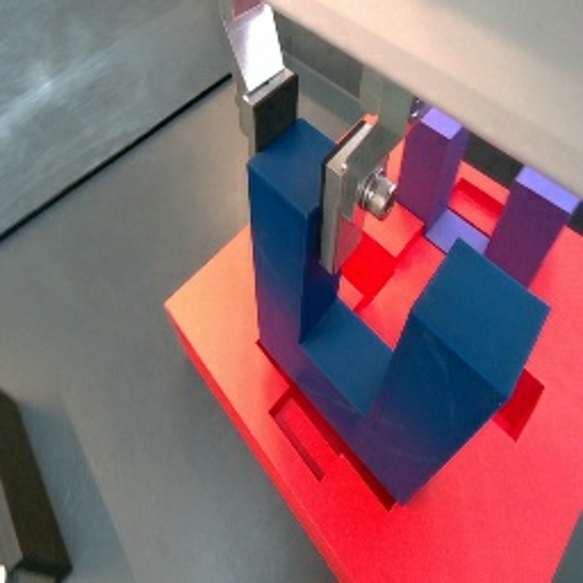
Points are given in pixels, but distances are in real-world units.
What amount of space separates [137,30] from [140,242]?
0.21m

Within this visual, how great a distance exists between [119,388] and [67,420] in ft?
0.13

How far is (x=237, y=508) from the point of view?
23.2 centimetres

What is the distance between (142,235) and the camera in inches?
13.70

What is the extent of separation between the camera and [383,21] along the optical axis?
0.230 feet

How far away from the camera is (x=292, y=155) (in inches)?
5.47

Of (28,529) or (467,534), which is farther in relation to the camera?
(28,529)

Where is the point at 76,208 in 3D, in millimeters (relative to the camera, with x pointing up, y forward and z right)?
(66, 373, -221)

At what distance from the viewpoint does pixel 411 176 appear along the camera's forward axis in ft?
0.82

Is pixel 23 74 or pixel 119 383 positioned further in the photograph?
pixel 23 74

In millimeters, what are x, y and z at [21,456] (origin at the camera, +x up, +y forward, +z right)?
(-85, 240, -180)

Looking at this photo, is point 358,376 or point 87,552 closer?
point 358,376

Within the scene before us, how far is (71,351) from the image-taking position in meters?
0.29

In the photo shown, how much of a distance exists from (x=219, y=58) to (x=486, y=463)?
439mm

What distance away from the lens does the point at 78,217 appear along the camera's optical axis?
36.6 cm

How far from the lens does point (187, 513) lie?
0.763 ft

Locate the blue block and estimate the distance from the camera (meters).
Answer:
(356, 370), 0.177 meters

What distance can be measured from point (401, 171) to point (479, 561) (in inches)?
7.20
